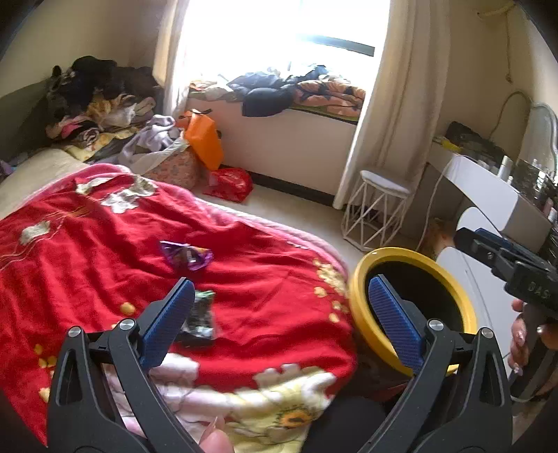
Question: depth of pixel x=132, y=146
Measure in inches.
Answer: 44.4 inches

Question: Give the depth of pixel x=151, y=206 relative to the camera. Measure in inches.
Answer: 14.8 inches

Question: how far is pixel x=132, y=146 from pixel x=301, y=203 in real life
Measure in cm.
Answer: 129.9 centimetres

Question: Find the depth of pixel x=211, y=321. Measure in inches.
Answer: 8.6 inches

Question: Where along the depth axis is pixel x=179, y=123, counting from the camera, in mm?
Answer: 1349 millimetres

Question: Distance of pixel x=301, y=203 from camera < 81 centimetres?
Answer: nope

